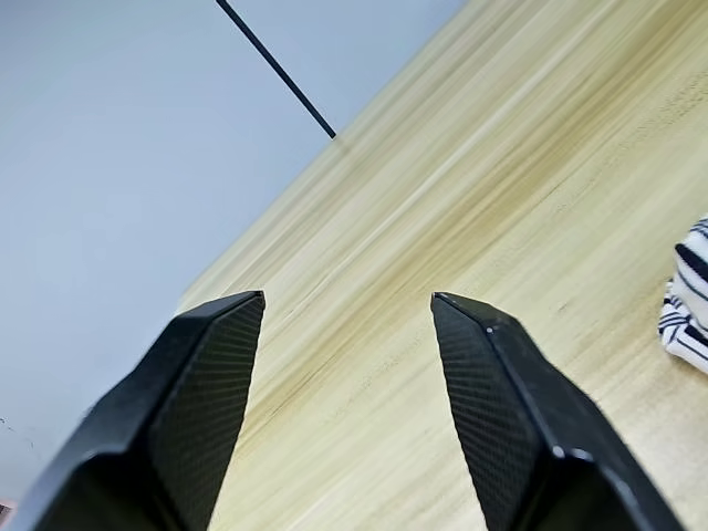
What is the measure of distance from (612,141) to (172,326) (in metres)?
0.28

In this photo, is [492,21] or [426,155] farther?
[492,21]

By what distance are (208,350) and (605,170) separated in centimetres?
25.2

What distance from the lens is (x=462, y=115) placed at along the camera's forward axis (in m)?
0.41

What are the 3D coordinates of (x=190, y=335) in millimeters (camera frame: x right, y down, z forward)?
(-33, 10, 66)

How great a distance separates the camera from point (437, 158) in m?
0.39

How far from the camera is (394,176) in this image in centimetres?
43.7

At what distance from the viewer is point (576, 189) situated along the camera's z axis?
219 millimetres

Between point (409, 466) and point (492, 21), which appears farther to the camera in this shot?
point (492, 21)

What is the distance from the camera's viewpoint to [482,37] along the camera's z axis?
1.787 ft

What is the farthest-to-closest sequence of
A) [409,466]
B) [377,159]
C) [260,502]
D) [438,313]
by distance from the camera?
[377,159]
[260,502]
[409,466]
[438,313]

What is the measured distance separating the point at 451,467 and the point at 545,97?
0.33 meters

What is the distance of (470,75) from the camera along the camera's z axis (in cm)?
47.7

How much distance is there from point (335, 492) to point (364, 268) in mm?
200

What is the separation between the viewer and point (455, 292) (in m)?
0.24

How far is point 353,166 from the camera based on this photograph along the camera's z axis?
0.58 meters

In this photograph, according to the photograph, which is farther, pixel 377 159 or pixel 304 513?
pixel 377 159

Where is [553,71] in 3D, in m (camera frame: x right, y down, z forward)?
(0.194, -0.211, 0.330)

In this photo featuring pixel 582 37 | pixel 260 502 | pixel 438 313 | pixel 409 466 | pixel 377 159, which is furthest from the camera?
pixel 377 159

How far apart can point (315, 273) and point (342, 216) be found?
0.11m

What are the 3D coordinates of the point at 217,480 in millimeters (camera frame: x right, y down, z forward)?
(-30, 42, 71)

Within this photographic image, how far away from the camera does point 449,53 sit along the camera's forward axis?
1.994 ft

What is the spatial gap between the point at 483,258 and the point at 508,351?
18.7 centimetres
